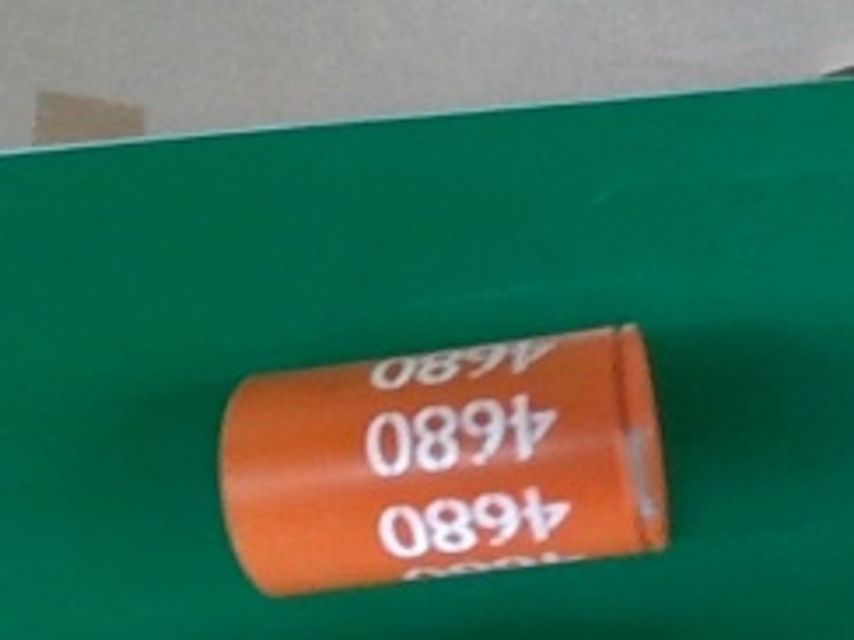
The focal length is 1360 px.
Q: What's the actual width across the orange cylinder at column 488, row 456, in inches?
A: 1.6 inches
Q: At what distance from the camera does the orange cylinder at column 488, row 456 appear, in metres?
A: 0.240 metres
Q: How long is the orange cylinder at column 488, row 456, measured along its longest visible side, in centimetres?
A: 8.2 centimetres
